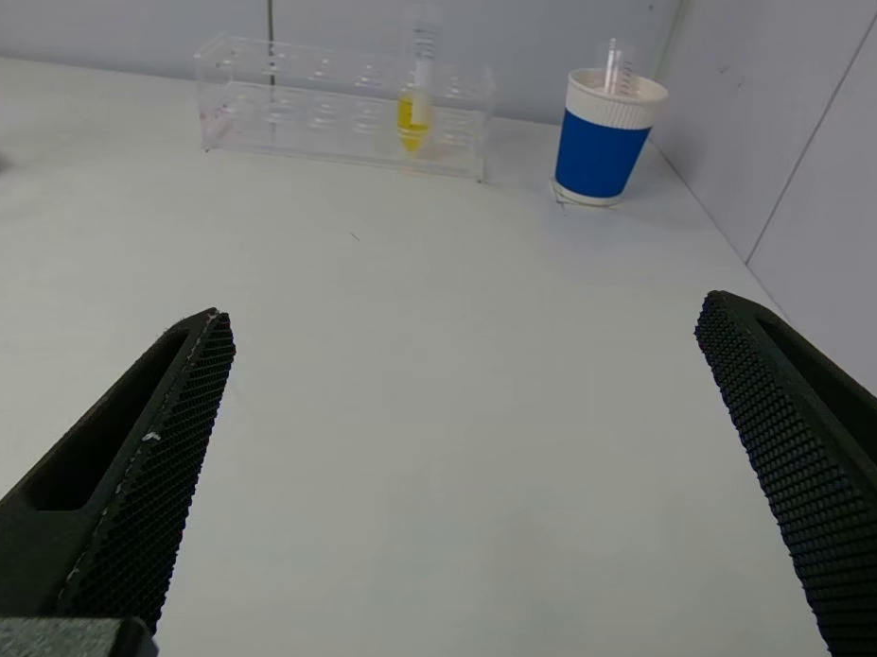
(1) Planning a pinch grasp: is the cup seen at (607, 119) narrower than the 9 centimetres finger gap? Return JSON.
Solution: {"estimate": true}
